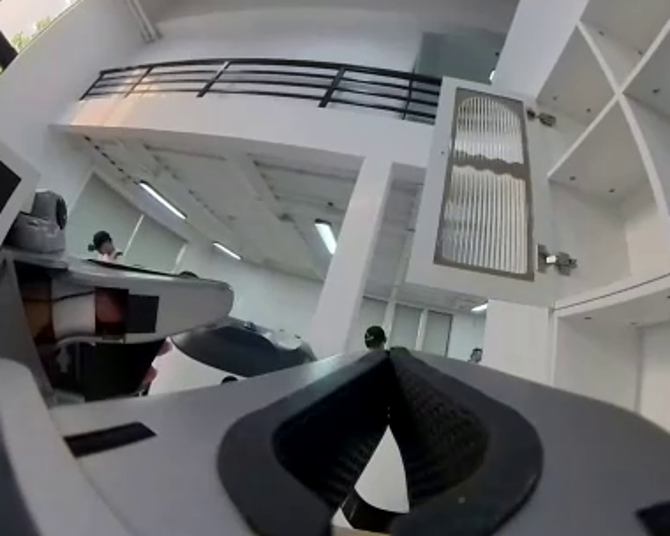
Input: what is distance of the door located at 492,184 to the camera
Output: ~0.50 metres
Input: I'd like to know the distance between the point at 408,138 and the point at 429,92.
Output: ~0.91 metres
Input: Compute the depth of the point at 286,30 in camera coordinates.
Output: ~3.00 metres
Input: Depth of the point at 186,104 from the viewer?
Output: ~2.35 metres
